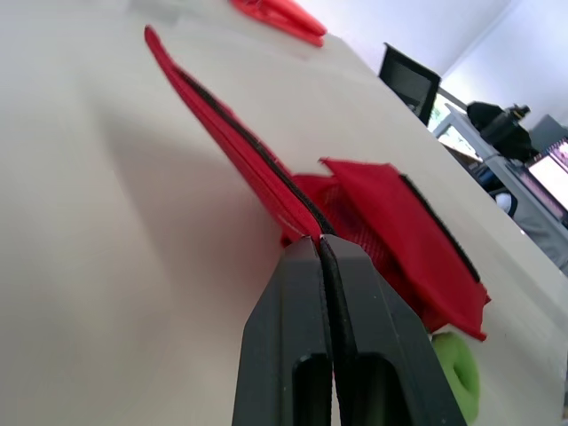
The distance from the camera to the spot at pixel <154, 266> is 19.1 centimeters.
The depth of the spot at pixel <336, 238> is 9.0 centimeters.
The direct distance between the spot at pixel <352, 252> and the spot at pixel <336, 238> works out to 1.1 centimeters.
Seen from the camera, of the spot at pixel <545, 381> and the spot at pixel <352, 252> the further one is the spot at pixel <545, 381>.
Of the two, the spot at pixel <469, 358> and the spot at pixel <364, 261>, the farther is the spot at pixel <469, 358>.
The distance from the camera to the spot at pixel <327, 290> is 7.3 centimeters.
